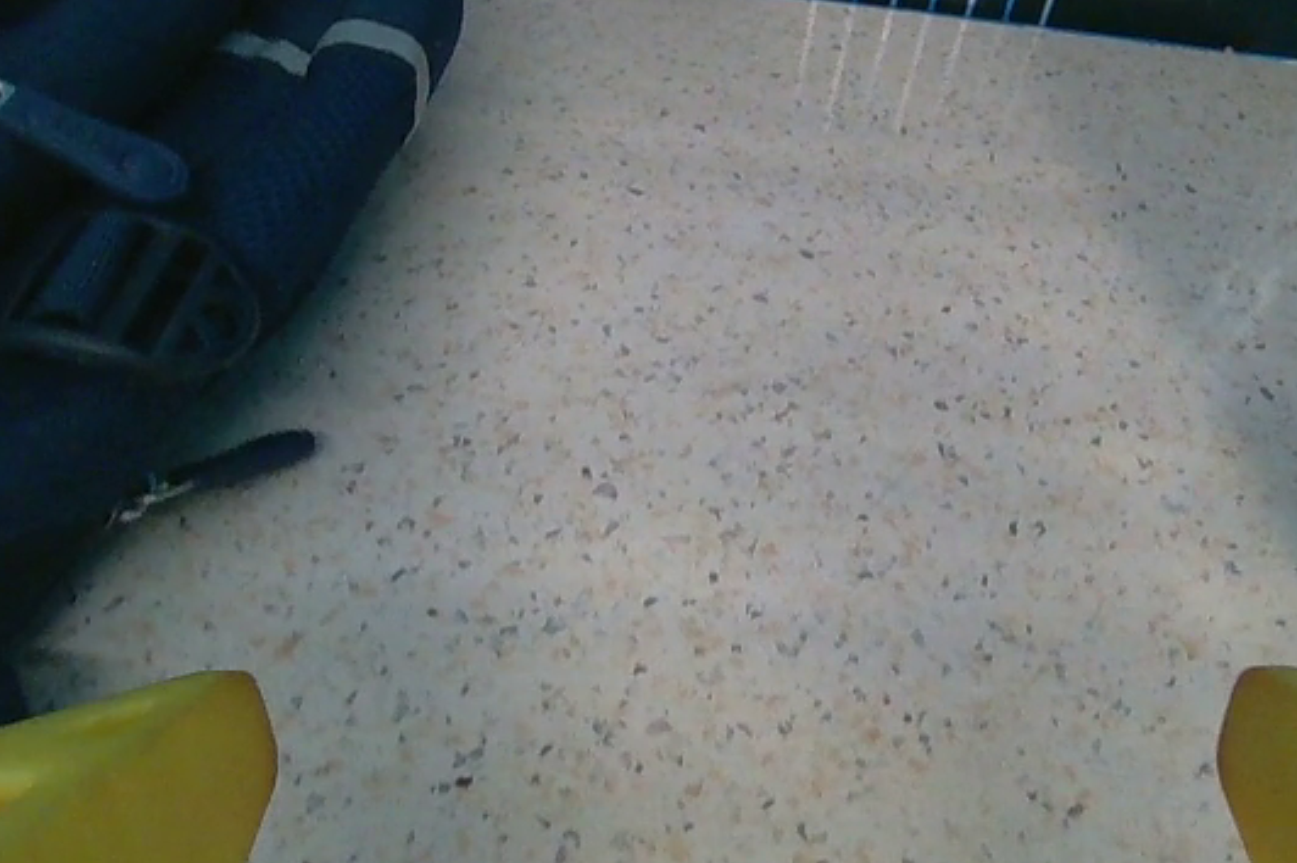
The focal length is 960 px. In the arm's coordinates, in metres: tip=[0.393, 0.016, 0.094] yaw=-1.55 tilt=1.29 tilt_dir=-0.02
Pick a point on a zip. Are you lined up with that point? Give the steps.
Zip: at (123, 162)
Spot straight below the gripper: below the image
Error right in the image: about -0.113 m
Error up in the image: about 0.108 m
Image right, in the arm's axes = (cos(yaw), sin(yaw)) = (cos(-1.55), sin(-1.55)) = (0.021, -1.000)
Image up, in the arm's axes = (-sin(yaw), cos(yaw)) = (1.000, 0.021)
Move = error right * image right + error up * image up = -0.113 * (0.021, -1.000) + 0.108 * (1.000, 0.021) = (0.106, 0.115) m
Target = tip + move = (0.393, 0.016) + (0.106, 0.115) = (0.499, 0.131) m
Distance to move = sqrt(0.106^2 + 0.115^2) = 0.156 m
Lined up (within 0.02 m)? 0.156 >= 0.02, so no
